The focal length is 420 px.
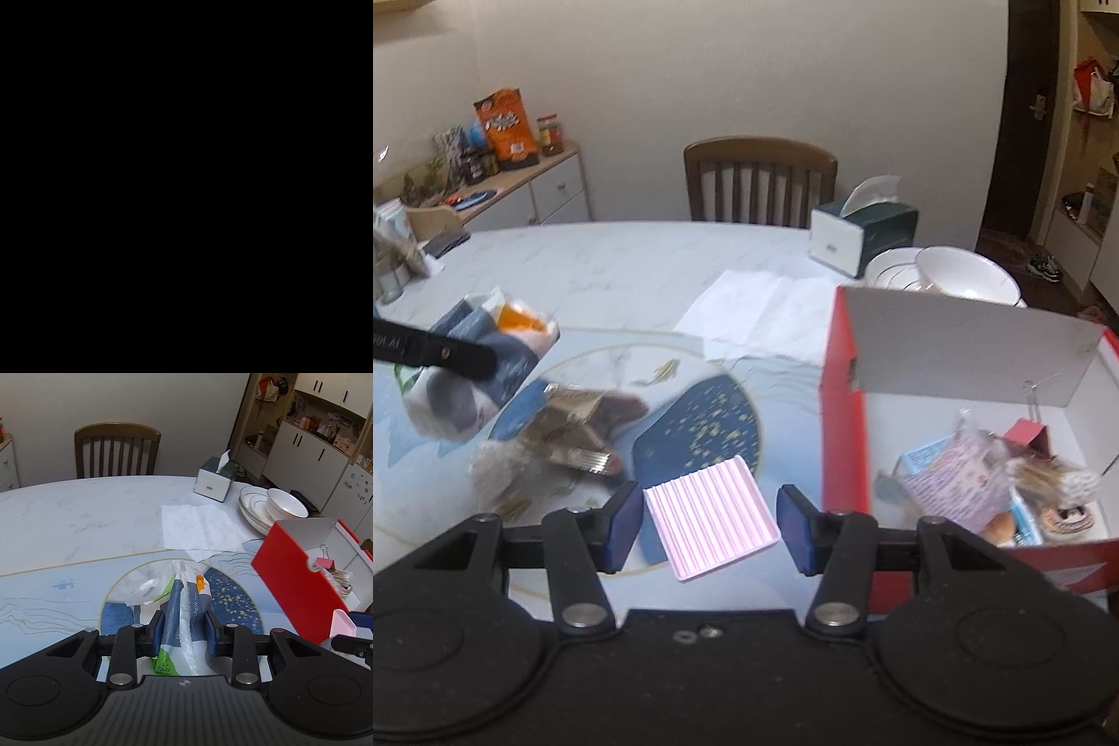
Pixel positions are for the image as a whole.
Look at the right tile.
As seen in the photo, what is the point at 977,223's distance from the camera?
1.174 m

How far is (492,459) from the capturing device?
0.292 metres

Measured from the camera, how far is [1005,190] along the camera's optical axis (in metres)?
2.392

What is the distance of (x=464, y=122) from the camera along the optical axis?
0.974 metres

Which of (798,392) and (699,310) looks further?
(699,310)

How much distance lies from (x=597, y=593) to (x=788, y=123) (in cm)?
128.1

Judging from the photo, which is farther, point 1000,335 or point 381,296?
point 381,296

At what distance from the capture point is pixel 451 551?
6.6cm

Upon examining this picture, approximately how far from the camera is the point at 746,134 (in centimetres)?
112.1

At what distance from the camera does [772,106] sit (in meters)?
1.053

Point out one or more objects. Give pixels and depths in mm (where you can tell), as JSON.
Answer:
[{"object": "crumpled silver wrapper", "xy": [573, 427], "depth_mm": 300}, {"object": "pink ribbed block", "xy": [710, 520], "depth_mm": 145}, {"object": "red open box", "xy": [842, 414]}]

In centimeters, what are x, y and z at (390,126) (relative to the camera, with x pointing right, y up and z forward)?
(-92.1, 68.0, 69.0)

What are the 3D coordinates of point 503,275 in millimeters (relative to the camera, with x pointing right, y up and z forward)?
(-372, 157, 576)

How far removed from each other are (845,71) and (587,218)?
37.49 inches

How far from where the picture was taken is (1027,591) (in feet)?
0.177

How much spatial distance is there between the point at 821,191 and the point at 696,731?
1.216 meters

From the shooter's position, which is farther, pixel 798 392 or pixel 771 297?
pixel 771 297

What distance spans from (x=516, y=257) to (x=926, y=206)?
1.142 m
